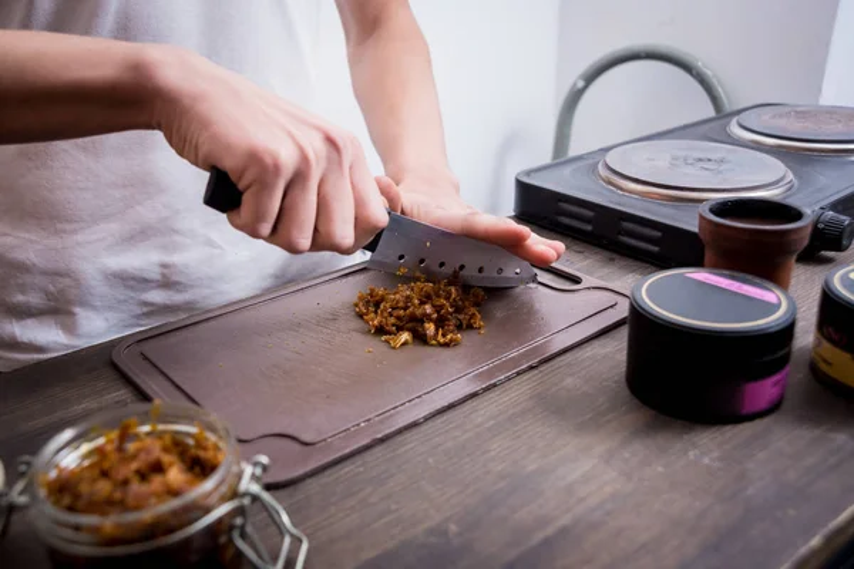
Prompt: Estimate depth: the black container at x=709, y=344.
Response: approximately 709mm

Prompt: Is the knife farther from the camera than the pile of shredded tobacco at x=134, y=471?
Response: yes

Prompt: Does the jar lid at x=713, y=302 lie beyond 300mm of the camera?
Response: yes

Prompt: Could you figure out which of the round metal hot plate at x=693, y=171 and the spot at pixel x=729, y=417 is farther away?
Response: the round metal hot plate at x=693, y=171

Prompt: depth from camera for the spot at pixel x=222, y=157
Response: approximately 760mm

Prompt: Judging from the image, how far is the pile of shredded tobacco at x=134, y=471 from the spot at pixel x=420, y=261?
Response: approximately 356mm

Prompt: So how far away from us is the spot at pixel x=729, y=362 in this picture?
Response: approximately 712mm

Prompt: In this picture, how far from the camera is the spot at pixel x=420, y=261?
Response: approximately 909mm

